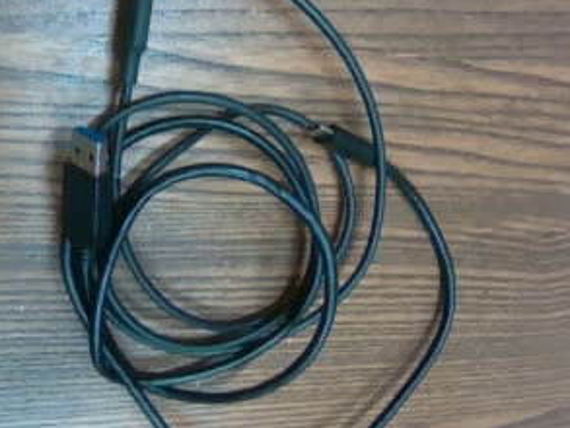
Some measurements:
1. From where the camera is, is point column 6, row 82 the more distant one compared to point column 195, row 358? Yes or no?
no
2. Find the distance between point column 176, row 279 and the camera. Answer in a sentence.
The depth is 24.3 cm.
3. How far do you reckon point column 6, row 82 is from point column 434, row 427? Answer in a sentence.
That's roughly 24.4 cm.
4. Give me the range from the camera to point column 150, row 275. Tell me briefly.
Somewhere near 23.7 cm.
5. please estimate depth for point column 384, row 333
Tell me briefly.
About 29.0 cm.
6. I'm wondering how far point column 195, row 358 is from point column 463, row 26. Answer in a sentence.
It's about 17.3 cm.
7. What's the camera's distance to point column 434, row 427? Tell me briefly.
Roughly 31.2 cm.
